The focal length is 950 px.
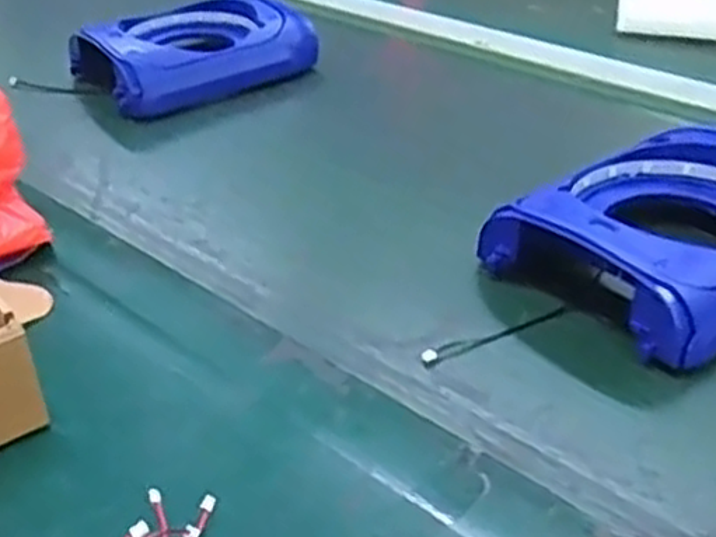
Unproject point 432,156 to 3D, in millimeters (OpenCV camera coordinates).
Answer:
(64, -97, 835)

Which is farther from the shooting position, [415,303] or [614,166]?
[614,166]

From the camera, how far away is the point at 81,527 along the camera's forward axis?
18.18 inches

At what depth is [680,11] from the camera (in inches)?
38.60

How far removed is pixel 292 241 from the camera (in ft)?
2.340

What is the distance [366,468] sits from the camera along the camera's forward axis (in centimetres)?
50.2

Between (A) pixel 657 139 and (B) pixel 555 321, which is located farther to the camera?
(A) pixel 657 139

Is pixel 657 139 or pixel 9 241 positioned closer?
pixel 9 241

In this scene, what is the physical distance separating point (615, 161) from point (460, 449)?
0.294 meters

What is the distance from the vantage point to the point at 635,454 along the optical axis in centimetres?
53.2

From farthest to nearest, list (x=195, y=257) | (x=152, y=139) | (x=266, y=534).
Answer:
(x=152, y=139)
(x=195, y=257)
(x=266, y=534)

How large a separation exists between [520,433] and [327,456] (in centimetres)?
11.3

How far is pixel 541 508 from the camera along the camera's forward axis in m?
0.489

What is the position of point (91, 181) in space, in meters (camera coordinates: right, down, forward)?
(-0.222, -0.073, 0.776)

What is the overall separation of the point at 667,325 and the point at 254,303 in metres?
0.259

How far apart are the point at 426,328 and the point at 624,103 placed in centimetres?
39.1

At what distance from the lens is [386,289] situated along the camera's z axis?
26.02 inches

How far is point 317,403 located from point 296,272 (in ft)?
0.510

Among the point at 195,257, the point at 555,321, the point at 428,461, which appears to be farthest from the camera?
the point at 195,257

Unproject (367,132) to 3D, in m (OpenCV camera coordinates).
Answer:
(0.008, -0.124, 0.869)

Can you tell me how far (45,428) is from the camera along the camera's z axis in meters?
0.521

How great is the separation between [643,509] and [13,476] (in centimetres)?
33.2

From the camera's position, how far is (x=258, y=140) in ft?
2.804
